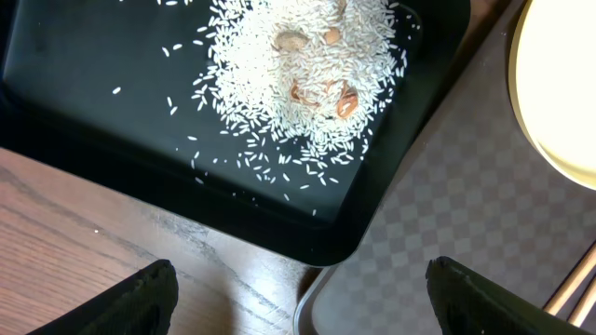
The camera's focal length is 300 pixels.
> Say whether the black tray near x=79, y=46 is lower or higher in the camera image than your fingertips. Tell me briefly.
The black tray near x=79, y=46 is higher in the camera image.
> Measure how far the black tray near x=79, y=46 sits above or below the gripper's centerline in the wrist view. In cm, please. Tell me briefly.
Estimate: 5.8 cm up.
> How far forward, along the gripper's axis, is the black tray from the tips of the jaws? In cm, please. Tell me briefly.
Approximately 14.0 cm.
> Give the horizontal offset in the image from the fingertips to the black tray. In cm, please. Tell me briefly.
It's 14.4 cm to the left.
